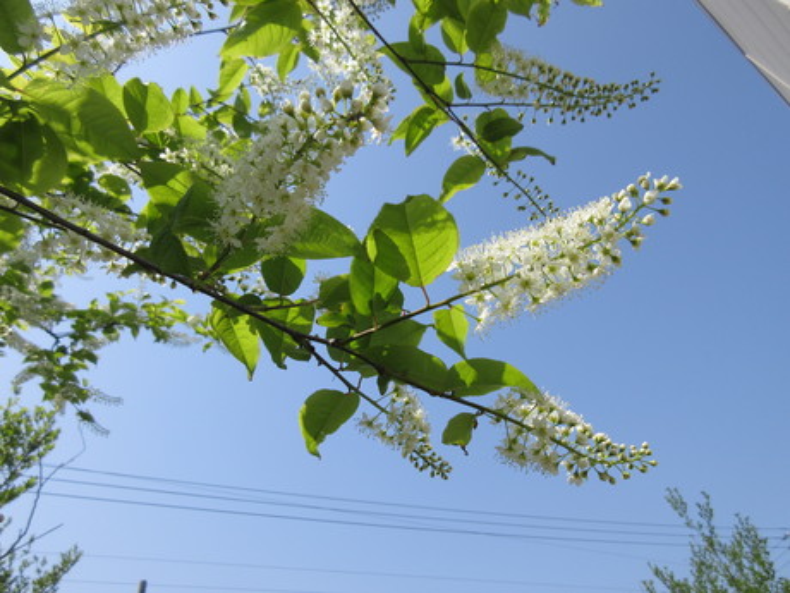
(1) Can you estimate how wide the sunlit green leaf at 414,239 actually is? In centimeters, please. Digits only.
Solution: 5.0
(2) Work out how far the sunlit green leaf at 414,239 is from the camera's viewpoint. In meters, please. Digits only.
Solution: 0.409
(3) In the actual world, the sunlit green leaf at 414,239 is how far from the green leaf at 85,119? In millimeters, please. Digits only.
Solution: 213
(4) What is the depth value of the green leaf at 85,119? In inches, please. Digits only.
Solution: 16.9
